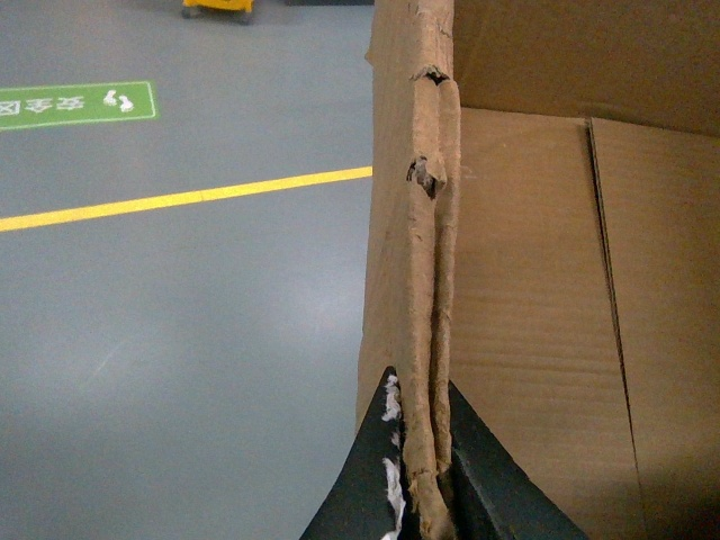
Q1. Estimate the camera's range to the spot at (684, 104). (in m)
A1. roughly 0.31 meters

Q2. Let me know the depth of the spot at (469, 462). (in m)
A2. roughly 0.07 meters

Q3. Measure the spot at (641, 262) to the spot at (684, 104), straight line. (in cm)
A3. roughly 12 centimeters

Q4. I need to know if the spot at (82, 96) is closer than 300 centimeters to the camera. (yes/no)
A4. yes

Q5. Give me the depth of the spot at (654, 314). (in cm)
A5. roughly 29 centimeters

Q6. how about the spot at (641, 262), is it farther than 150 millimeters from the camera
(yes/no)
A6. yes

